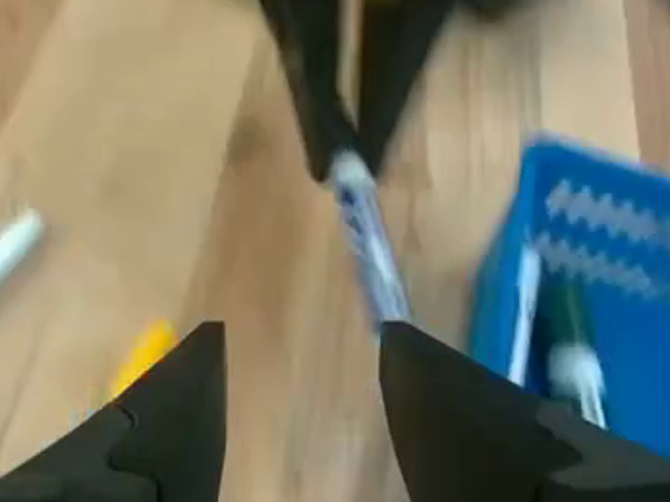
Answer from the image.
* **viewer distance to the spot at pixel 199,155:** 242 millimetres
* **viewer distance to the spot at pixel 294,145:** 253 millimetres
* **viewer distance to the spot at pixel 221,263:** 225 millimetres
